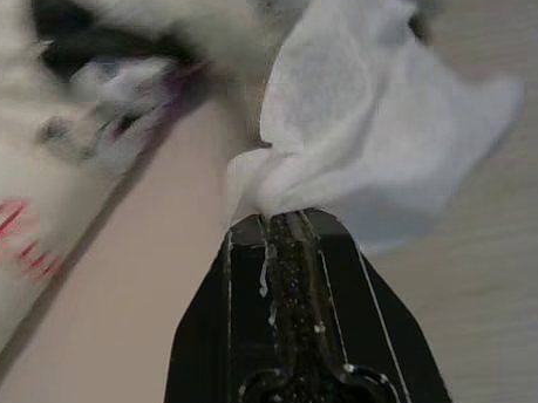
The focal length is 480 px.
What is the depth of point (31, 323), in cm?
44.2
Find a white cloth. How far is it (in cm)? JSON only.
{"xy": [374, 130], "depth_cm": 12.4}
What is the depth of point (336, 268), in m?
0.072
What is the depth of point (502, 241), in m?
0.868
